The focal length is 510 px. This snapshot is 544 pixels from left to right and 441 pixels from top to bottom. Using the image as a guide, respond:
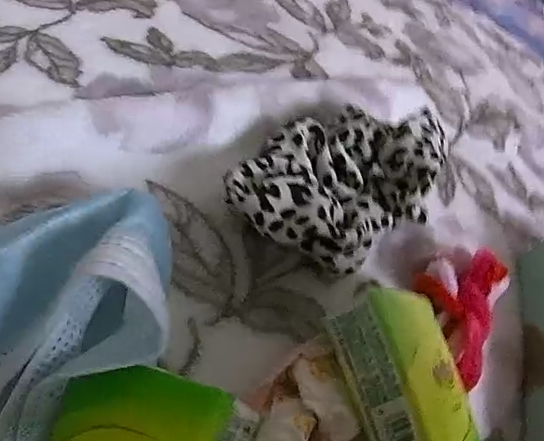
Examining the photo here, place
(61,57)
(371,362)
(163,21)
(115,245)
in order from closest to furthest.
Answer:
1. (115,245)
2. (371,362)
3. (61,57)
4. (163,21)

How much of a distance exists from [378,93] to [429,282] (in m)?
0.099

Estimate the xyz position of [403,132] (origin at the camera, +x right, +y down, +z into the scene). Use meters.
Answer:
(0.047, -0.032, 0.173)

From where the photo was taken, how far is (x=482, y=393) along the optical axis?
0.188 m

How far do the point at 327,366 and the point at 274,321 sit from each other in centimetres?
2.8

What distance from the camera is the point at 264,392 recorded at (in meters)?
0.137

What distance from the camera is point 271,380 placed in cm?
13.9

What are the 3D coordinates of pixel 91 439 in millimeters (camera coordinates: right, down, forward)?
(-39, 49, 99)

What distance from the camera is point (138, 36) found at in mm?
220

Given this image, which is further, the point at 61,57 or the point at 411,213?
the point at 61,57

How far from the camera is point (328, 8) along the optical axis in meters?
0.293

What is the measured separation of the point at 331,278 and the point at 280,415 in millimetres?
65

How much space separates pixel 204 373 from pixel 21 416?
0.060m

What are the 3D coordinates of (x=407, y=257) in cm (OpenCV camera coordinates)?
(5.7, 1.3, 20.6)

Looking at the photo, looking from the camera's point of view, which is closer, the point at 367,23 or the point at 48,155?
the point at 48,155

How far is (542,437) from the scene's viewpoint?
0.173 meters

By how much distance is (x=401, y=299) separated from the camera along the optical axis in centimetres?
15.0

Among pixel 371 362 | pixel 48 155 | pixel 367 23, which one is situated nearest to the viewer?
pixel 371 362

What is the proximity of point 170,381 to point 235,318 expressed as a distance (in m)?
0.056

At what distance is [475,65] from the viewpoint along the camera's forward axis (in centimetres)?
33.1

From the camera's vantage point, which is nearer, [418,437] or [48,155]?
[418,437]

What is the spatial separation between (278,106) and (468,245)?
4.15 inches

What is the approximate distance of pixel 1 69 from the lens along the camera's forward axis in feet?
0.606
